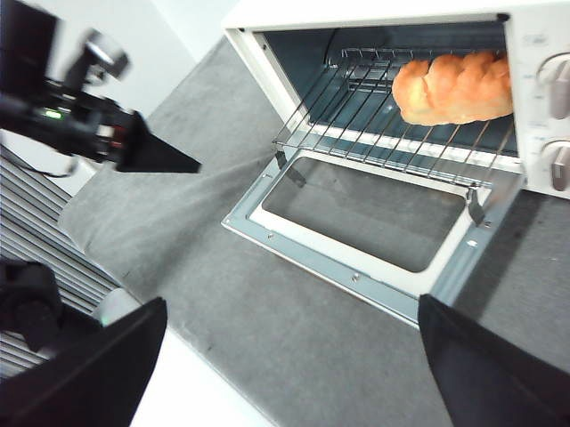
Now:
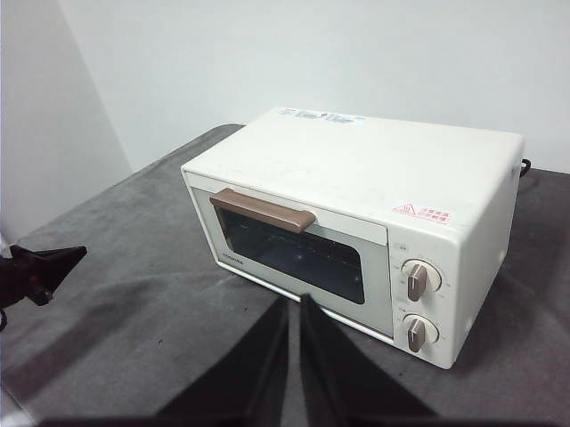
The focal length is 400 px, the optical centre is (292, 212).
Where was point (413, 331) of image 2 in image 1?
[559, 163]
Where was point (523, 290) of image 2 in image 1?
out of view
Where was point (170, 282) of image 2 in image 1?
[252, 169]
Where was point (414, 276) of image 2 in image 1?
[561, 79]
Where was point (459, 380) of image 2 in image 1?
out of view
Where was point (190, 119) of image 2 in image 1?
out of view
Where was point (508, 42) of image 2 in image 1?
out of view
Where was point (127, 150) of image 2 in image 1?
[190, 48]
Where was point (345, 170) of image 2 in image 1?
out of view
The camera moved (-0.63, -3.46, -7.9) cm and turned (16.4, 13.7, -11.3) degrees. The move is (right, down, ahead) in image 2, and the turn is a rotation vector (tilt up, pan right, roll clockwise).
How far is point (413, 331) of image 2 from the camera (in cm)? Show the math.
In image 1: (559, 163)
Lens distortion: small
Without the rotation = (559, 163) rotated by (-16.4, -13.7, 11.3) degrees = (435, 317)
Parallax in x = 435 − 413 = 22 px
Pixels from centre = 435 − 292 = 143 px
Depth = (focal length × move right − pixels from centre × move ahead) / parallax = (400 × (-0.63) − 143 × (-7.9)) / 22 = (-252 − (-1129.7)) / 22 = 877.7 / 22 = 39.9 cm
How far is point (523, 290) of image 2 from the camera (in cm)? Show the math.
In image 1: out of view, so can't triangulate
Estimated depth ≈ 52.6 cm
